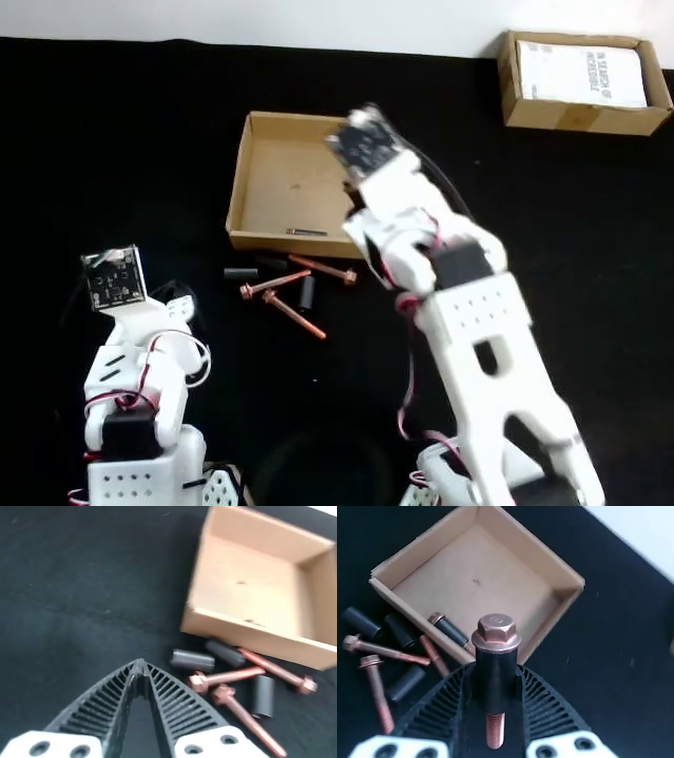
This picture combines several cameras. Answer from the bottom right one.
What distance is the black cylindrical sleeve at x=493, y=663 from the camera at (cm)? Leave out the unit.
11.2
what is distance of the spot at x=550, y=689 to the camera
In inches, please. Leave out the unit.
4.2
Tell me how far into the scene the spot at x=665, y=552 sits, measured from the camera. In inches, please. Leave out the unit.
14.6
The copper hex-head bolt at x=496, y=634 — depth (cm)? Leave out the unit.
10.9
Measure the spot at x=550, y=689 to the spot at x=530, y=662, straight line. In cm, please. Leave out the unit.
17.9
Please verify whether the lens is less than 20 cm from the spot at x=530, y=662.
No.
